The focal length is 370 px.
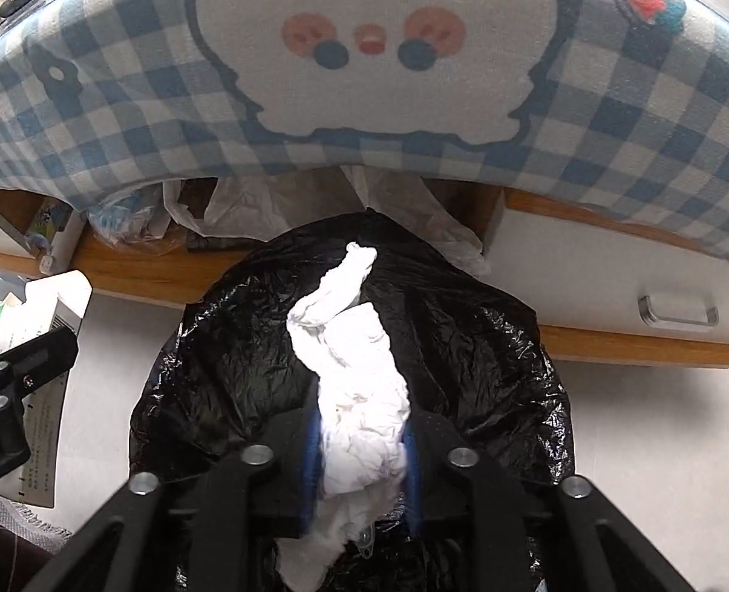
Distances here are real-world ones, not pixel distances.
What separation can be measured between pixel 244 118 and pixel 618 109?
12.6 centimetres

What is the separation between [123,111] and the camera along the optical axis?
0.114 metres

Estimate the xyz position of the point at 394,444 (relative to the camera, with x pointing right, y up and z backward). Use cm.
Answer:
(0.8, -3.9, -9.3)

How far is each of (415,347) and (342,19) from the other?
0.244 metres

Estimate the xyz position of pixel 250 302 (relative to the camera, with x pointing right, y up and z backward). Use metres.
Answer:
(-0.078, -0.005, -0.245)

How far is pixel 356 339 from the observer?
109mm

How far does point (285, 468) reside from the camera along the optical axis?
0.075 m

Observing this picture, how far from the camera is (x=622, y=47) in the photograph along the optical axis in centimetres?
6.5

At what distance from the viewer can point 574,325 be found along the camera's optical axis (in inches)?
12.19

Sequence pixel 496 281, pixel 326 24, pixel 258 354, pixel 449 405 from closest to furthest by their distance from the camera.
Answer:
pixel 326 24 < pixel 496 281 < pixel 258 354 < pixel 449 405

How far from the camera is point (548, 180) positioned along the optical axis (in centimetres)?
12.3

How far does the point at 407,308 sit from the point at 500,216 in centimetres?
9.2

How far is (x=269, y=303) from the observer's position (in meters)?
0.256

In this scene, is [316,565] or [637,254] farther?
[637,254]

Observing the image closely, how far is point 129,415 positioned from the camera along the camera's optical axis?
45.7 cm

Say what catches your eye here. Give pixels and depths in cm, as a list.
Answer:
- metal handle (679,314): 24.0 cm

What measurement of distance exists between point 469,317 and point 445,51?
0.568 ft

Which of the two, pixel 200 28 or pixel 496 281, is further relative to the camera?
pixel 496 281
